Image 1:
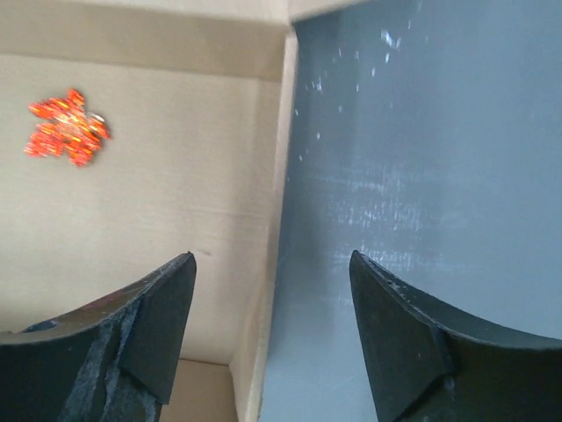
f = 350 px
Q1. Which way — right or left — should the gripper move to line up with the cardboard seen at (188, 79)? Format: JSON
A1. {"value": "left"}

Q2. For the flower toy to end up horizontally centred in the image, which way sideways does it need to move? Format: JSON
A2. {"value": "right"}

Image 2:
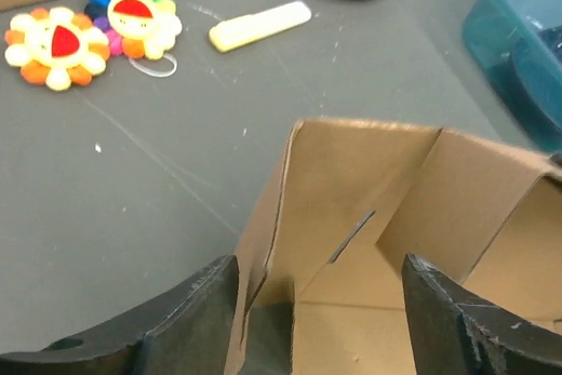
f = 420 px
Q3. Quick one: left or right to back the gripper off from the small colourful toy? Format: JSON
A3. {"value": "right"}

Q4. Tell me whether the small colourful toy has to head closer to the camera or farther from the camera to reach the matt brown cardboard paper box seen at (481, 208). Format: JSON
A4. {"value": "closer"}

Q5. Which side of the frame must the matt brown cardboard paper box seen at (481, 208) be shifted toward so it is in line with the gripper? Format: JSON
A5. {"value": "left"}

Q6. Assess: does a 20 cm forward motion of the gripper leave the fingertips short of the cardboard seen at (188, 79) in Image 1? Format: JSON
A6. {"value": false}

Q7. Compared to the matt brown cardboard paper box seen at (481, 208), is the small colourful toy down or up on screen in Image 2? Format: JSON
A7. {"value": "up"}

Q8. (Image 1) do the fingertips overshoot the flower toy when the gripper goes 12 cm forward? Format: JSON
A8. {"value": true}

